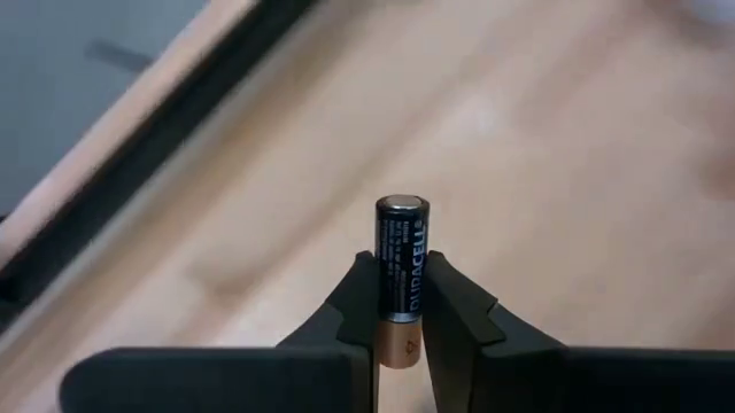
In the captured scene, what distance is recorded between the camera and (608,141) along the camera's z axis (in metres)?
0.233

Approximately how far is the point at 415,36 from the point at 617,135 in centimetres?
14.2

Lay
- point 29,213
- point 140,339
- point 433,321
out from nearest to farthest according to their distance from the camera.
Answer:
point 433,321, point 29,213, point 140,339

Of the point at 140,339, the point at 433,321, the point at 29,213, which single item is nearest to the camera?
the point at 433,321

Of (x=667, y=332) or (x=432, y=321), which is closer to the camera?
(x=432, y=321)

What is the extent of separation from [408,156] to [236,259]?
0.125 meters

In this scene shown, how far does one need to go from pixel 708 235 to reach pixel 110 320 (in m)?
0.392

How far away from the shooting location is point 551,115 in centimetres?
23.0

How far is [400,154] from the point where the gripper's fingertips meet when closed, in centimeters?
13.1

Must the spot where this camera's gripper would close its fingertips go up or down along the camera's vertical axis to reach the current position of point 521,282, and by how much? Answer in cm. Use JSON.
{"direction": "down", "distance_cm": 2.9}

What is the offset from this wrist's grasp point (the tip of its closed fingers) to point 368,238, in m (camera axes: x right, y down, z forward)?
(-0.011, -0.001, 0.125)

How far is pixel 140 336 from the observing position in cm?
23.6

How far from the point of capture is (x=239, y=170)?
226 millimetres

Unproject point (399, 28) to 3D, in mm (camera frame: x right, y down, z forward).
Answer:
(17, -108, 220)

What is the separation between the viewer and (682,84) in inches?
9.06

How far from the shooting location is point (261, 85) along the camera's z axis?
22.0 cm

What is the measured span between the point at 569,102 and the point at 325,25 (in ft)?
0.511

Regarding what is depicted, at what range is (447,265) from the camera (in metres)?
0.098

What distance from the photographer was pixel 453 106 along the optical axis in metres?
0.227

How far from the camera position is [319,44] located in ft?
0.718

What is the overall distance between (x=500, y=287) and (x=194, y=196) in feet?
0.660

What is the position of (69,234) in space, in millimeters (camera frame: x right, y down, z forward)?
(-179, 15, 219)

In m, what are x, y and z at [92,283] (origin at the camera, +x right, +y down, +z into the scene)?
(-0.174, 0.047, 0.231)

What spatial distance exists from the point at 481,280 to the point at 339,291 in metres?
0.182

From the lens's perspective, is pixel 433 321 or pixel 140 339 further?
pixel 140 339

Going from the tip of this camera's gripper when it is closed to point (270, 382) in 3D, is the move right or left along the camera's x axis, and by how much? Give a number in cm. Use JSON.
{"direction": "left", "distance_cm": 2.0}
